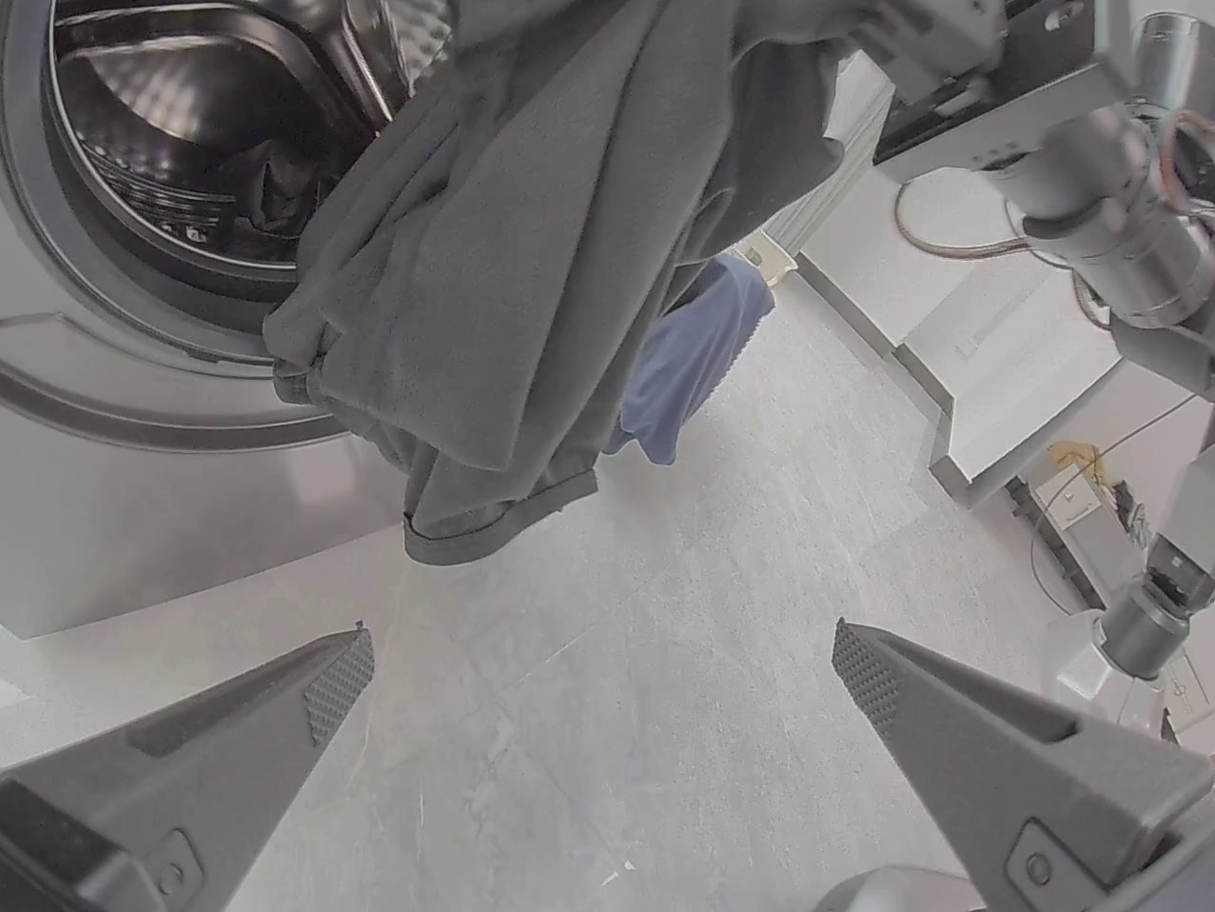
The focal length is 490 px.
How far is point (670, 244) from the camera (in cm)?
12.9
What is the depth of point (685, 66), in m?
0.10
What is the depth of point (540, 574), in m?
0.59
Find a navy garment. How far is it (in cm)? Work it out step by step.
Location: (698, 339)
Opposite edges: (634, 438), (746, 263)
Size in the image = sqrt((746 - 634)^2 + (438 - 263)^2) = 208 px
Real size: about 29.0 cm
Distance from the camera = focal length * real size / size in the image = 490 * 29.0 / 208 = 68.3 cm
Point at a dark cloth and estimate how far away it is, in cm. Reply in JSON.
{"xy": [628, 106], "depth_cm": 11.1}
